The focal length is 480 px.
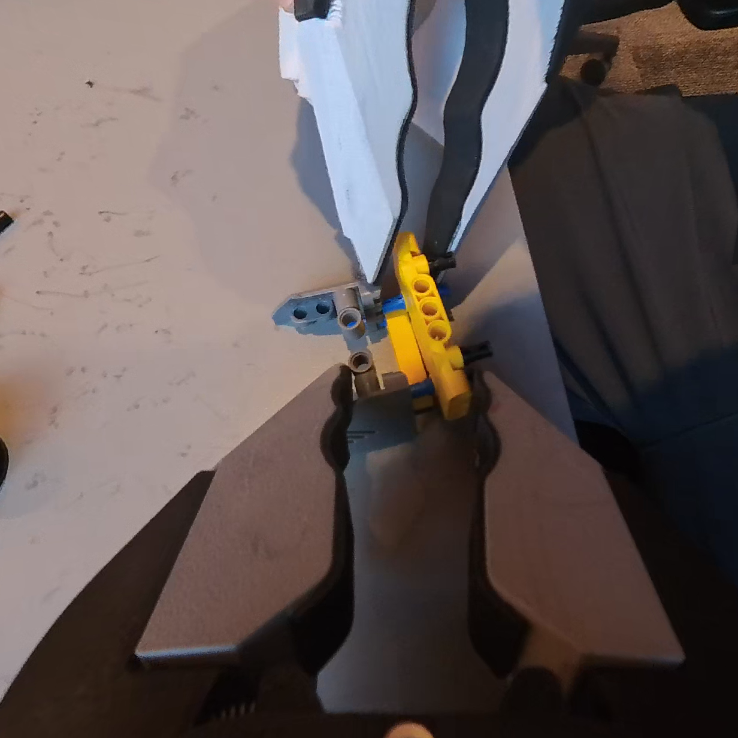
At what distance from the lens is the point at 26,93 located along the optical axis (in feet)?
0.787

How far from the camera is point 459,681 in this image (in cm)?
12.8

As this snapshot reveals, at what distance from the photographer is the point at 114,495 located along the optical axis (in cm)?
16.1

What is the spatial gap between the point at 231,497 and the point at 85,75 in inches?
9.28

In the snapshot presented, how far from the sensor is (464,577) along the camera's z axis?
0.457 ft

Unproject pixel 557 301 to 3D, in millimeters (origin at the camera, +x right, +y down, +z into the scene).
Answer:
(123, -40, 301)

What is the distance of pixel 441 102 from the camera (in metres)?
0.161

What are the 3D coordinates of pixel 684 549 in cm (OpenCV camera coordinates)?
(5.1, 2.9, 7.0)

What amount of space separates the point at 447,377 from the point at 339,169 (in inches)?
2.42

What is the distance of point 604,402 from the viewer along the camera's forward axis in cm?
28.3

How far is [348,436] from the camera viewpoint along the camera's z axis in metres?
0.153

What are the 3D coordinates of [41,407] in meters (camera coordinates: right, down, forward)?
(-0.109, 0.015, 0.176)

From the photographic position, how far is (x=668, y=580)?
65 millimetres

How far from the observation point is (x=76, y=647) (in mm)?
64

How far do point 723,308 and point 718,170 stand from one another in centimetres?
9.6
